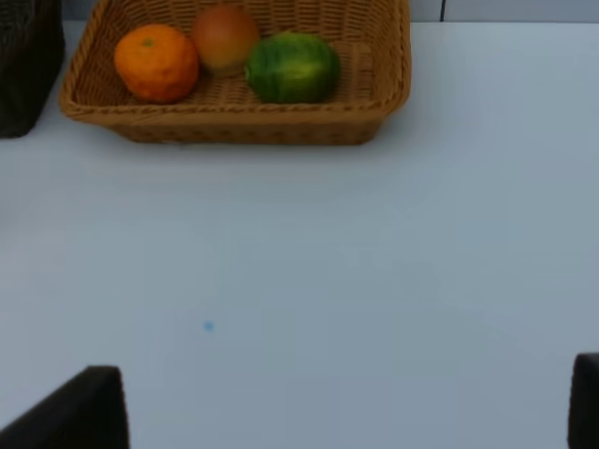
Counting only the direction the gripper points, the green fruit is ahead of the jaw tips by 443 millimetres.
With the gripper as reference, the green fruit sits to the left.
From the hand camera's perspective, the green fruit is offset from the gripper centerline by 5 millimetres up.
